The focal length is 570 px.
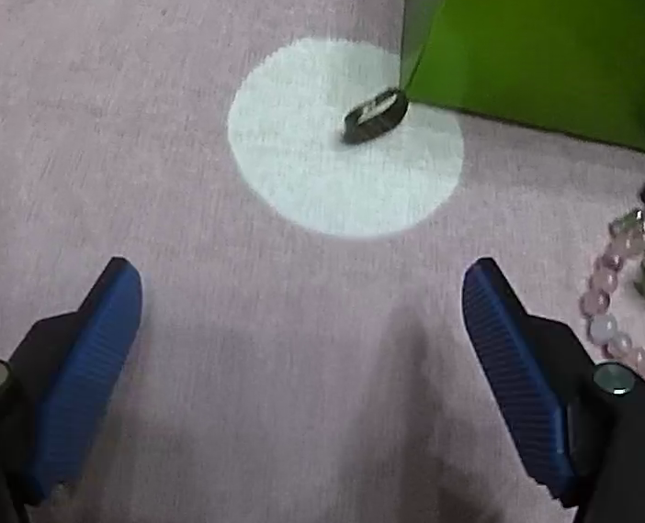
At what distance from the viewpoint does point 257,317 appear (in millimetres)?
142

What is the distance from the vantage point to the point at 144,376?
0.435 feet

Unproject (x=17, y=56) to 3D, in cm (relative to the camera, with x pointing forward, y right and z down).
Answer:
(15.4, -9.9, -6.1)

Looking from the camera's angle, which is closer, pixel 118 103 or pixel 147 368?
pixel 147 368

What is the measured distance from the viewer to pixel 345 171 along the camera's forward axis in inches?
6.29

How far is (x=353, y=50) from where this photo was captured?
17.5 centimetres

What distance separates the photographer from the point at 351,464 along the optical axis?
134mm

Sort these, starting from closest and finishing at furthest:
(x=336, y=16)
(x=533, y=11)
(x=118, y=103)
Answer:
(x=533, y=11) → (x=118, y=103) → (x=336, y=16)

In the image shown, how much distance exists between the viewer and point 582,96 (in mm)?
155

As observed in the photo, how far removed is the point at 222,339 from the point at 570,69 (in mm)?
120

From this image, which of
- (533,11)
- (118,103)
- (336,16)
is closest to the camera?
(533,11)

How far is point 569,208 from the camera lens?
167 mm

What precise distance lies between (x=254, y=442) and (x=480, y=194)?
0.094 m

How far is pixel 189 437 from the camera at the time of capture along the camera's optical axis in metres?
0.130

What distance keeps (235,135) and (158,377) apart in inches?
2.82

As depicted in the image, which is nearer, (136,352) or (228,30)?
(136,352)

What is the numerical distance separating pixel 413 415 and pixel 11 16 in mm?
177

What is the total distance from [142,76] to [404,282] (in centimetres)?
9.8

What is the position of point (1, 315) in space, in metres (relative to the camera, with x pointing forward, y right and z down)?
(0.130, -0.082, 0.018)

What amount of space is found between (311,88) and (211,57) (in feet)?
0.109

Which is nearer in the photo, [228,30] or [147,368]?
[147,368]

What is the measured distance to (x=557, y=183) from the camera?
169 mm

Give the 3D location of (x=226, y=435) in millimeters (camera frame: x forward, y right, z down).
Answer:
(132, -22, 43)
